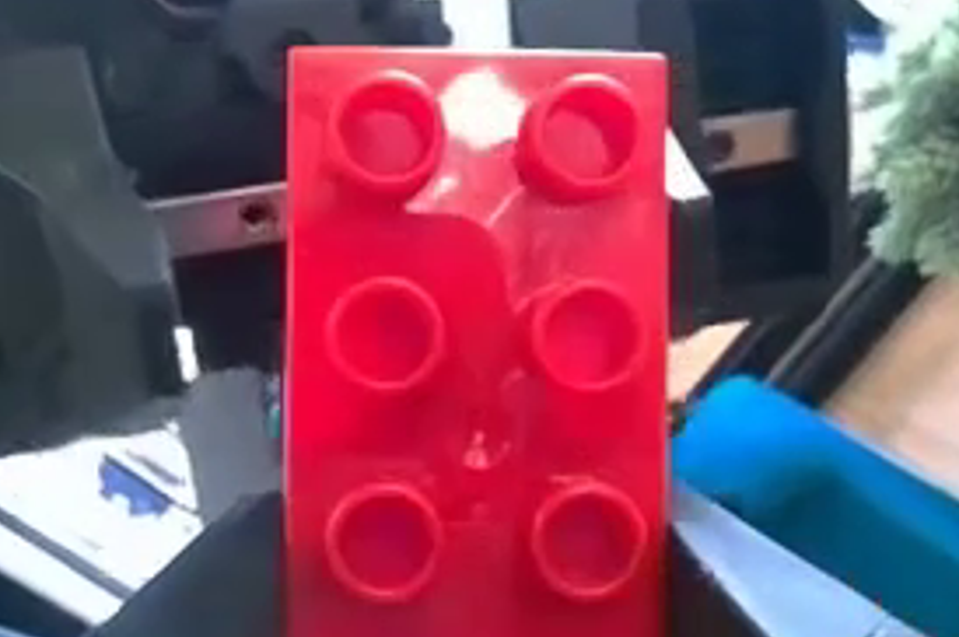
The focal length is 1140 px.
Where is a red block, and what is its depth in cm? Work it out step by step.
Location: (474, 369)
Edges: (288, 437), (663, 437)
Size in pixels = 663 - 288 = 375 px
Real size: about 3.1 cm
Depth = focal length * real size / size in pixels = 1140 * 3.1 / 375 = 9.4 cm
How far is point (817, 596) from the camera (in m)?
0.081
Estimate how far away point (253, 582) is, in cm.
8.5
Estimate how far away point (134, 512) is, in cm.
358.3
